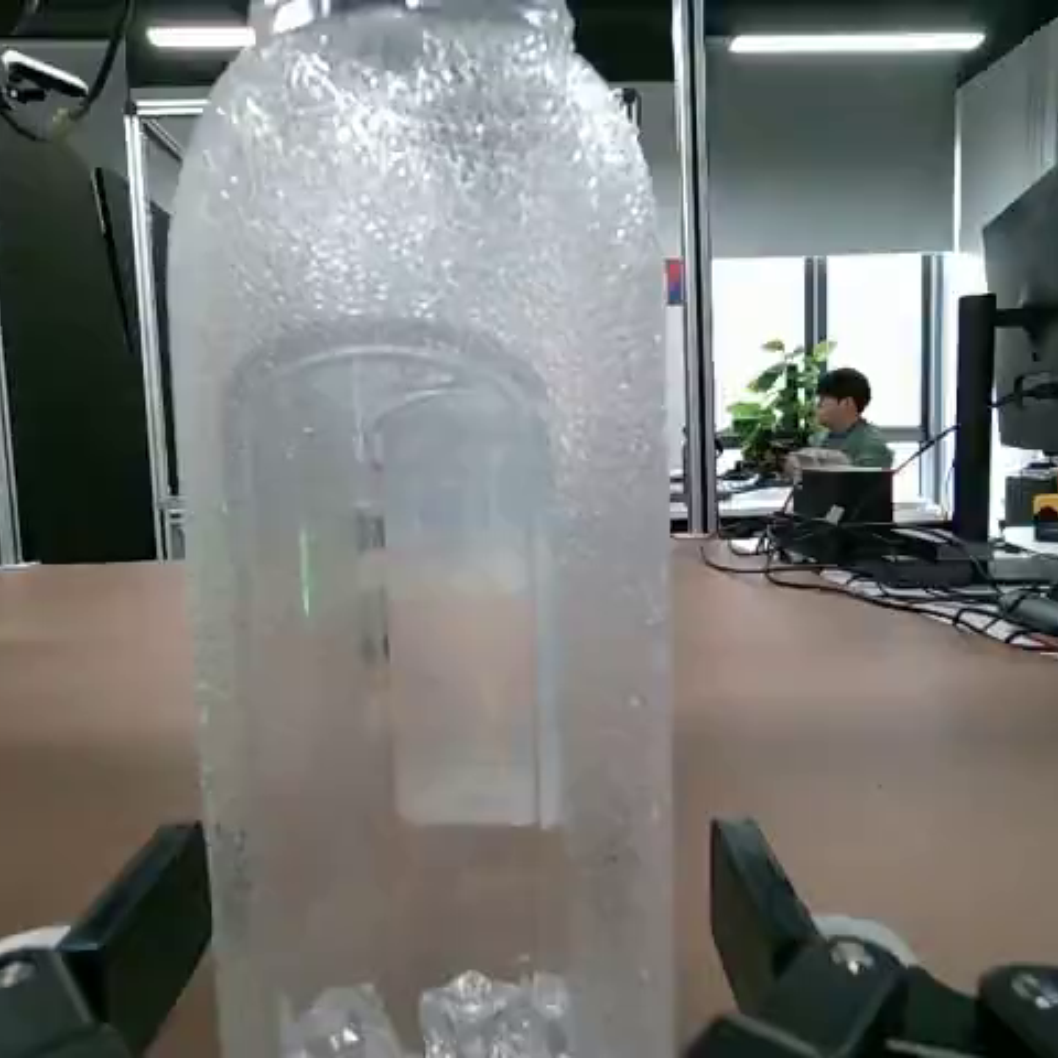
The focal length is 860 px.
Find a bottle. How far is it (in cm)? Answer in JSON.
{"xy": [415, 274], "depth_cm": 12.4}
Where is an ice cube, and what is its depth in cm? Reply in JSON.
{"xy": [347, 1023], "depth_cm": 13.3}
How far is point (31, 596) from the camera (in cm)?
108.3
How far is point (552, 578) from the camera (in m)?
0.131
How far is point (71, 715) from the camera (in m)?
0.555
